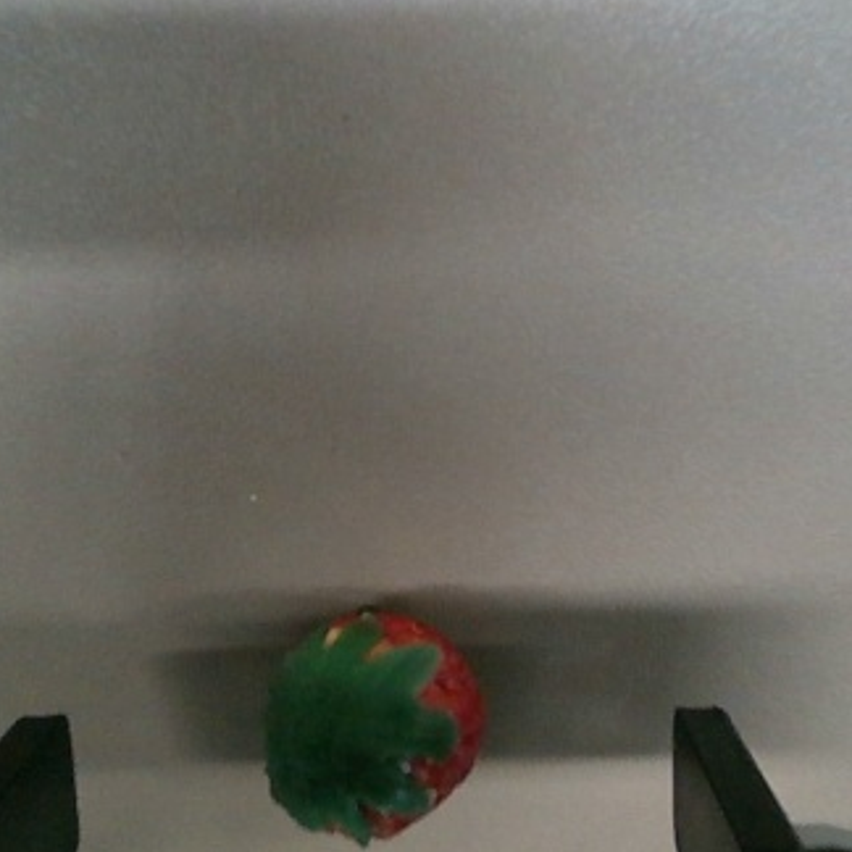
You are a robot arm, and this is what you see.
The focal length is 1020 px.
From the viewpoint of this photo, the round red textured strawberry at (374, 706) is 5.5 inches away.
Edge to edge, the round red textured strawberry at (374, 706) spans 1.3 inches.
